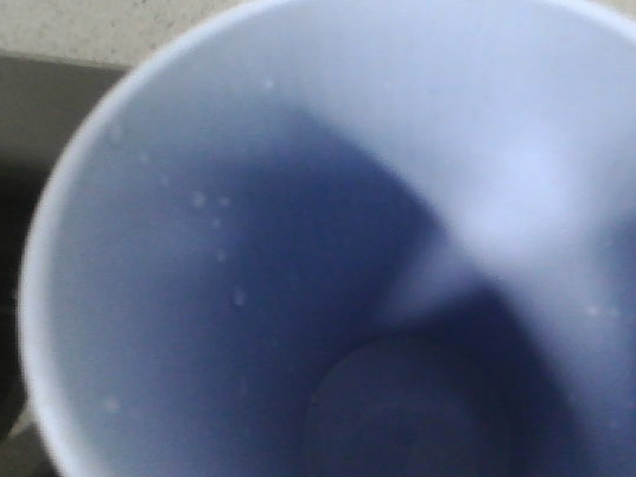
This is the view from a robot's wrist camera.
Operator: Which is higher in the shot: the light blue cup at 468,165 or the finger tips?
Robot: The light blue cup at 468,165.
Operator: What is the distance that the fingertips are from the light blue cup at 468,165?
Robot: Approx. 4.7 cm.
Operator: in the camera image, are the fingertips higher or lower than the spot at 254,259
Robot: Lower.
